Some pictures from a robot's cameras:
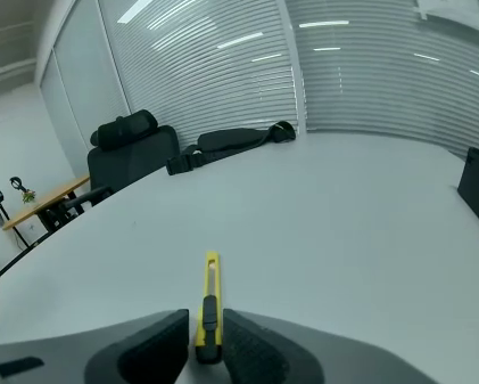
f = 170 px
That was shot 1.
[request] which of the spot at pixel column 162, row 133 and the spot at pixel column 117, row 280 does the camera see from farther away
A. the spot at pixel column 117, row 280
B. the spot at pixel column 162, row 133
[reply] B
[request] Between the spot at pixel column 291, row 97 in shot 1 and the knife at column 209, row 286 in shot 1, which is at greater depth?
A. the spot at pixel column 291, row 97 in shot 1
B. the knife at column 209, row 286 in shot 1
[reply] A
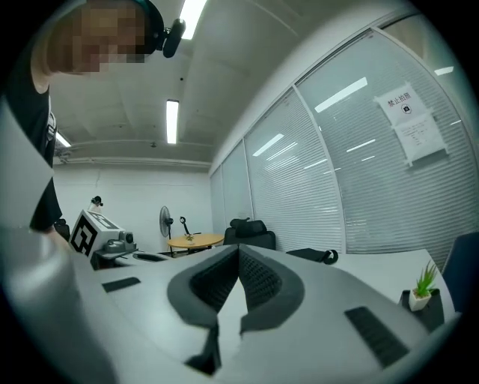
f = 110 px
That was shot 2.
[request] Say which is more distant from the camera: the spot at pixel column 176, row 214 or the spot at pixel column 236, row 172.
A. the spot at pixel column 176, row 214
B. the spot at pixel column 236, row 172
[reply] A
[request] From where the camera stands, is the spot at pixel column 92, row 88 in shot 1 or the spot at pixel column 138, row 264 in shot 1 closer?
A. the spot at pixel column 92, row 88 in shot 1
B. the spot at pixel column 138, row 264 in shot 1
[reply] B
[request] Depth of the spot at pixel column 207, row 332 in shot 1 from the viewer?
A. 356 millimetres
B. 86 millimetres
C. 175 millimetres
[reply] B
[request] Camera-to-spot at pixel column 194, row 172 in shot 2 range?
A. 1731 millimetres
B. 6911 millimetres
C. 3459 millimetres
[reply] C
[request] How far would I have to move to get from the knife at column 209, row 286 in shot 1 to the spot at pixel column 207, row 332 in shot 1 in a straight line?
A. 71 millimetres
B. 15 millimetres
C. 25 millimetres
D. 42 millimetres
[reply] D
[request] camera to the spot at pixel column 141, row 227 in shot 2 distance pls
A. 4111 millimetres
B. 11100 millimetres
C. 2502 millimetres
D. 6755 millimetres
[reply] C
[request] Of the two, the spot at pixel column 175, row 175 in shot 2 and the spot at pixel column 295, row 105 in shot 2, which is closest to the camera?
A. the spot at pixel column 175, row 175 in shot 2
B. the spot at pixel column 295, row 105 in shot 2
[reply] B
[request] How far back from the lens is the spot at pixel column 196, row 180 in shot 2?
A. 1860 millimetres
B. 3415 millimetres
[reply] B
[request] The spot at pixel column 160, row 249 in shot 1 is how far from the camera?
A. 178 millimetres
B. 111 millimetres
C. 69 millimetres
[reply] A
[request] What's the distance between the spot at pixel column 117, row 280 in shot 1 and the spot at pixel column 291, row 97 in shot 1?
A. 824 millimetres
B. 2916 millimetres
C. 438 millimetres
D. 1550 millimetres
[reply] A
